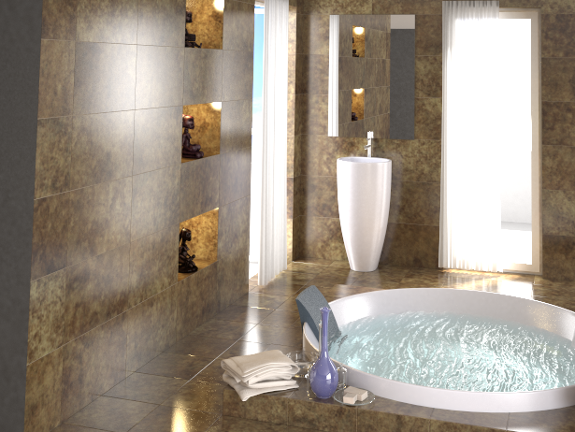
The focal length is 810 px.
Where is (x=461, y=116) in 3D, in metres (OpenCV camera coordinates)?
(1.46, -0.81, 6.77)

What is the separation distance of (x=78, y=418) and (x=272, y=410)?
0.92m

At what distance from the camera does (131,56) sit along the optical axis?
4.37 meters

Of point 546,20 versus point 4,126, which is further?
point 546,20

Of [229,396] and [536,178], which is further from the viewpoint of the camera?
[536,178]

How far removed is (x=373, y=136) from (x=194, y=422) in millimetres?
3490

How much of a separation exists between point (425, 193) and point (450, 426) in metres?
3.31

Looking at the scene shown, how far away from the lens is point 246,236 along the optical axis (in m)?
6.23

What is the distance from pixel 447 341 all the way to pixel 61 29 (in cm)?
288

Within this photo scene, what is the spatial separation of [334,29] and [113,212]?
3.34 m

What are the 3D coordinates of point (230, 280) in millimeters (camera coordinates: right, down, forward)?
(-399, 424, 6015)

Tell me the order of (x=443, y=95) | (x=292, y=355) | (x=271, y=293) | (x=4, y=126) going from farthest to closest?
(x=443, y=95) > (x=271, y=293) > (x=292, y=355) > (x=4, y=126)

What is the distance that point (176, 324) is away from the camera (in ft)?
17.2

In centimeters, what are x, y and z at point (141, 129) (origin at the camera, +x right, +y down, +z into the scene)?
(-82, -48, 457)

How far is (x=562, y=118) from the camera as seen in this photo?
6.54m

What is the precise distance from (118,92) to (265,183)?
225 centimetres

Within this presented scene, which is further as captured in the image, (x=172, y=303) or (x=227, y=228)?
(x=227, y=228)

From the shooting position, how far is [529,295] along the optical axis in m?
6.37

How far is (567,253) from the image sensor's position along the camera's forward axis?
265 inches

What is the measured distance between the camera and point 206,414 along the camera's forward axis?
14.1 feet

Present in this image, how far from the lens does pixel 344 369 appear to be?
4.27 metres

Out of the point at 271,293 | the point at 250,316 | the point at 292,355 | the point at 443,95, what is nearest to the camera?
the point at 292,355

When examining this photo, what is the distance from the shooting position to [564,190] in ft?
21.8
